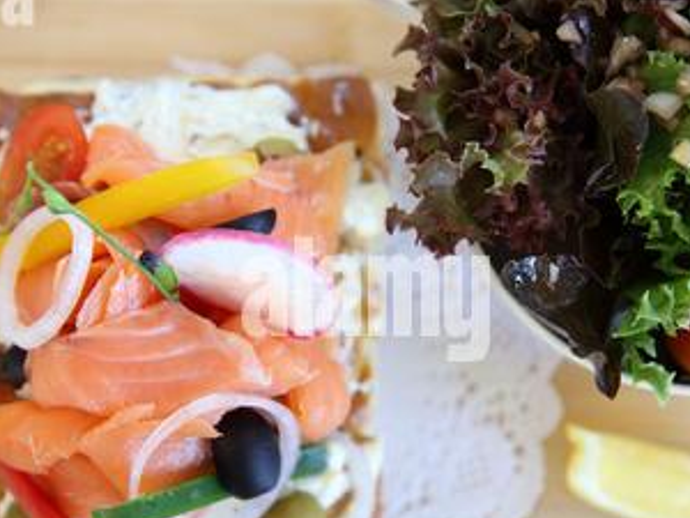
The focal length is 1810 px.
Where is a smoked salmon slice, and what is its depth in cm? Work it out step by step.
Position in the image: (143, 362)
Endpoints: (31, 371), (256, 355)
Apparent size = √((256 − 31)² + (371 − 355)²) = 226 px
Actual size ≈ 5.6 cm
Depth = focal length × actual size / apparent size = 1810 × 5.6 / 226 = 44.8 cm
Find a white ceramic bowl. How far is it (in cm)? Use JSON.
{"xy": [688, 390], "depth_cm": 44.3}
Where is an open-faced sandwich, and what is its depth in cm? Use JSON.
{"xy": [175, 344], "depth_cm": 45.0}
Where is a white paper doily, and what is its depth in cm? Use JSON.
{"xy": [426, 493], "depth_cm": 51.3}
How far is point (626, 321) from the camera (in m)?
0.411
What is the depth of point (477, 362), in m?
0.516
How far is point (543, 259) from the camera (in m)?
0.419
